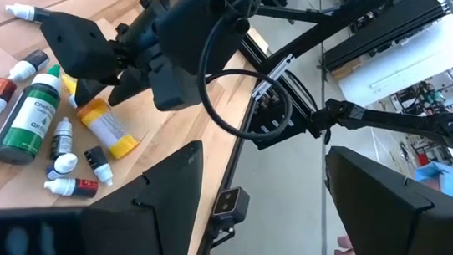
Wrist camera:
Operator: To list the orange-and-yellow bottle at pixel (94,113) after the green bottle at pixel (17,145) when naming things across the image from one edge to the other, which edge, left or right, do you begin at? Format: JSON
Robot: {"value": "left"}
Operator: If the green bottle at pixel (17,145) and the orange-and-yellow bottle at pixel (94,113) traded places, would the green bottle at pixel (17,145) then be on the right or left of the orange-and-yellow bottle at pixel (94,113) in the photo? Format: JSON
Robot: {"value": "right"}
